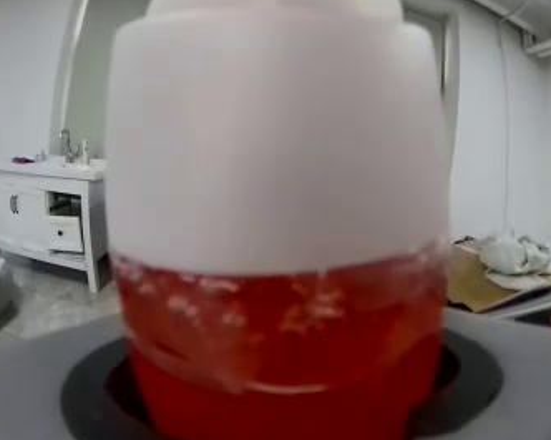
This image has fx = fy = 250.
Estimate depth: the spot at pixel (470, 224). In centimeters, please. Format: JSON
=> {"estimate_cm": 194}
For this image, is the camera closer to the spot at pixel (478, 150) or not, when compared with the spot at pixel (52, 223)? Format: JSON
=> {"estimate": false}
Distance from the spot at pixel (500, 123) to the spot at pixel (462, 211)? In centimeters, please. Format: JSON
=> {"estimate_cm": 92}
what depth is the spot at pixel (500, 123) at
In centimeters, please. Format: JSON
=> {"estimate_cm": 172}
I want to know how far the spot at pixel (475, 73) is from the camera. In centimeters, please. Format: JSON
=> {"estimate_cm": 160}
